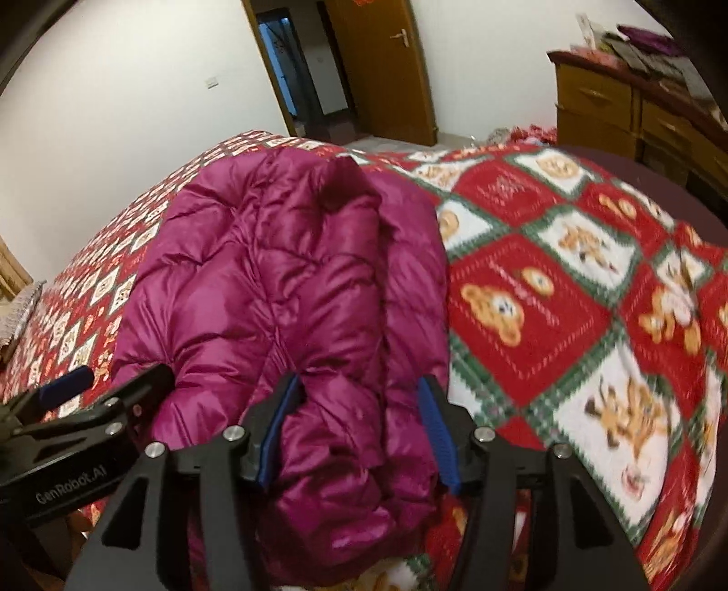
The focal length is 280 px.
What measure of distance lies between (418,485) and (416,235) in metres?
0.13

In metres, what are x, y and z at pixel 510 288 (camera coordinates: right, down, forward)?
(0.087, -0.013, 0.142)

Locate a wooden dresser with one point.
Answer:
(637, 114)

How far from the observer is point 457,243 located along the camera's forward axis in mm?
176

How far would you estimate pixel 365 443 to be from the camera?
0.09 metres

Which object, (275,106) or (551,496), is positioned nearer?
(551,496)

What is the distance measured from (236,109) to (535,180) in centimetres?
220.6

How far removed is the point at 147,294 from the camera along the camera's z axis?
0.14 meters

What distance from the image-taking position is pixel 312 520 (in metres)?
0.06

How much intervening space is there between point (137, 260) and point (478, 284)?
515mm

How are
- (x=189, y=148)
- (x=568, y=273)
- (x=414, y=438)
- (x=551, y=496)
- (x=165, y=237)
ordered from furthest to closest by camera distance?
(x=189, y=148), (x=165, y=237), (x=568, y=273), (x=414, y=438), (x=551, y=496)

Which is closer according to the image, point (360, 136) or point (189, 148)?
point (189, 148)

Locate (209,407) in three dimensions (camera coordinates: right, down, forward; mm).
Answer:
(-64, 42, 106)

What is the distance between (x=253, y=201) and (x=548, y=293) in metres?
0.19

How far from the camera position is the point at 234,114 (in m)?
1.57

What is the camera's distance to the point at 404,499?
0.09m

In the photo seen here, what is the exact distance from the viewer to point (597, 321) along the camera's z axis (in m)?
0.11

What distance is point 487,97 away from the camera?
118.5cm
